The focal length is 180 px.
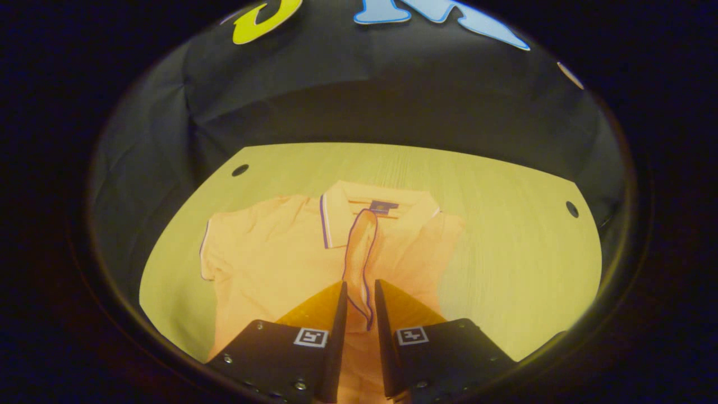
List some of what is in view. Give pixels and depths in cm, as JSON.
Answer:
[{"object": "orange polo shirt", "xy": [263, 264], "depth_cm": 19.8}, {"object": "collar", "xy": [378, 205], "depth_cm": 26.2}, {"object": "wooden table", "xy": [505, 224], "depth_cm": 21.0}]

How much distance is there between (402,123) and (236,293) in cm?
46.1

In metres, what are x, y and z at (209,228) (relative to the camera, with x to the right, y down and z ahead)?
(-0.268, 0.045, 0.235)

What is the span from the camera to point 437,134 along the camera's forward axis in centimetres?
35.2

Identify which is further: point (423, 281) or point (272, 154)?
point (272, 154)

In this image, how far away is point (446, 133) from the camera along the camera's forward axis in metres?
0.339

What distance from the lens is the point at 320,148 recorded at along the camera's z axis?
0.433 metres

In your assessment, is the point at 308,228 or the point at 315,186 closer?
the point at 308,228

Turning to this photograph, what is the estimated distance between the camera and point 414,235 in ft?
0.692

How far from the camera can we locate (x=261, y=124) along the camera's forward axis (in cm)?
42.4

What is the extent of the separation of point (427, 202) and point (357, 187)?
0.116 m

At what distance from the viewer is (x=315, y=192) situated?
30.2 cm

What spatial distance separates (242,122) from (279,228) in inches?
17.67

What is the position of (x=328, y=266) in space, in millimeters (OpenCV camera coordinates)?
(-36, 79, 194)

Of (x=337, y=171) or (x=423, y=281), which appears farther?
(x=337, y=171)

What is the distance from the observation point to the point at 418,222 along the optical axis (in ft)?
0.748

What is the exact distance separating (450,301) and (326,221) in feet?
0.627

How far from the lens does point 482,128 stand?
293 millimetres
